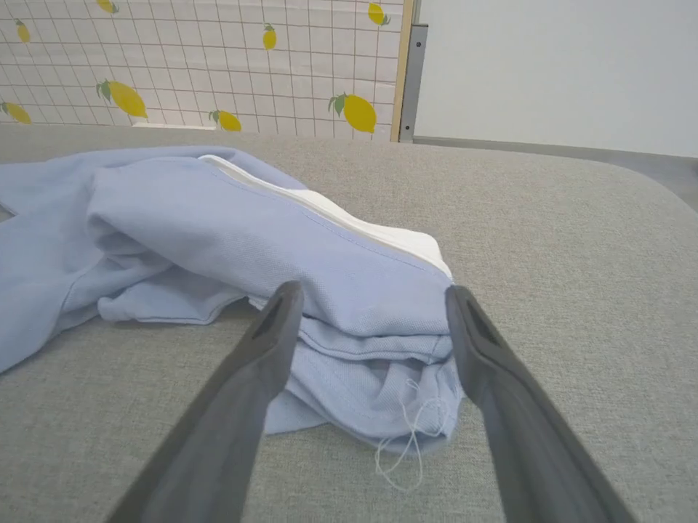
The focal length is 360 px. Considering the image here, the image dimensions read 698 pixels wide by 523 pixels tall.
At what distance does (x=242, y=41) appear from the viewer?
2.628 feet

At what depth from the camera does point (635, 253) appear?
29.1 centimetres

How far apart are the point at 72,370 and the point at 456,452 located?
21.2cm

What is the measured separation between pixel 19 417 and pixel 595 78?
1288 mm

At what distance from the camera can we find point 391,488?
166 millimetres

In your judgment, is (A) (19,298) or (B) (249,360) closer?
(B) (249,360)

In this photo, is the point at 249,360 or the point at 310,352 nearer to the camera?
the point at 249,360

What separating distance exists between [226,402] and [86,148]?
432mm

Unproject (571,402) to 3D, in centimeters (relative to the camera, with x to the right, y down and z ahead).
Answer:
(12.3, 7.8, 19.2)

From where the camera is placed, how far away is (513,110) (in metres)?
1.031

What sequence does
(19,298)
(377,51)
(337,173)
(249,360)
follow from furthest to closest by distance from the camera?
(377,51)
(337,173)
(19,298)
(249,360)

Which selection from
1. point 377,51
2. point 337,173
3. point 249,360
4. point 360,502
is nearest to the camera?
point 249,360

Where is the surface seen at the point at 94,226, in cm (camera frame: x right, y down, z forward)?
(-13.8, -1.9, 19.6)

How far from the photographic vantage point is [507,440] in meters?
0.067

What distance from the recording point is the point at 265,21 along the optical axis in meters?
0.771

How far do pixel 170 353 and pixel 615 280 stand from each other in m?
0.312

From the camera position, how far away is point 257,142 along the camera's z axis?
1.364 ft

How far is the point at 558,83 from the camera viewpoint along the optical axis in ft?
3.174

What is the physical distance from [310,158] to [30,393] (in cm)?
29.3

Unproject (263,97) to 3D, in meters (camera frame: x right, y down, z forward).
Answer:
(-0.209, -0.404, 0.886)

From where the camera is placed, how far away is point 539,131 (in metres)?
1.067

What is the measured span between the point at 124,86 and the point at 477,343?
110.0 cm

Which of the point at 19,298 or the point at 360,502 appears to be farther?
the point at 19,298
